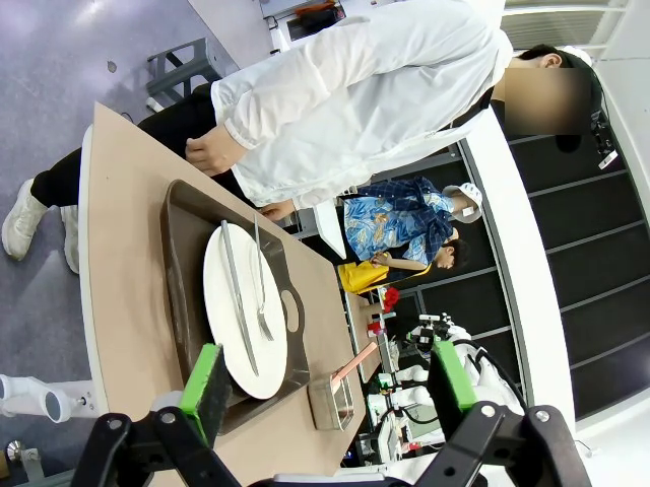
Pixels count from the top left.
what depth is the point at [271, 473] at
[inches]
about 18.3in
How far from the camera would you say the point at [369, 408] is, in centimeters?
about 215.3cm
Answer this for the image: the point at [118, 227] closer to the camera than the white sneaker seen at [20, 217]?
yes
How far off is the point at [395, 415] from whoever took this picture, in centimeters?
about 256.3cm
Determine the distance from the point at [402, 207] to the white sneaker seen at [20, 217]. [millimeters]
about 1895mm
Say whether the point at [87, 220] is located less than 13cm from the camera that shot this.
no
